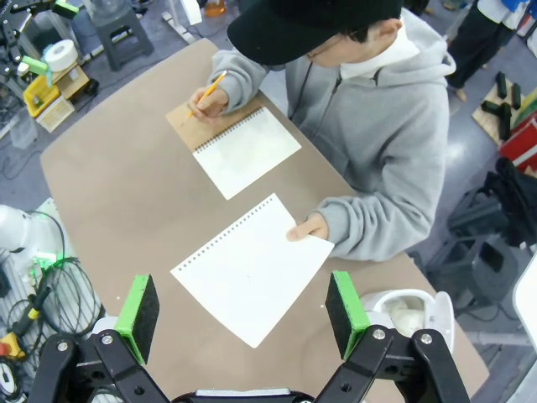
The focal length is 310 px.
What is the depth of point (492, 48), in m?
1.211
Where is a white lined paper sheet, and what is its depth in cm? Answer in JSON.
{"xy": [256, 144], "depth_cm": 68.6}
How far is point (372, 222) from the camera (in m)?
0.536
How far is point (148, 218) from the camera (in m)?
0.638
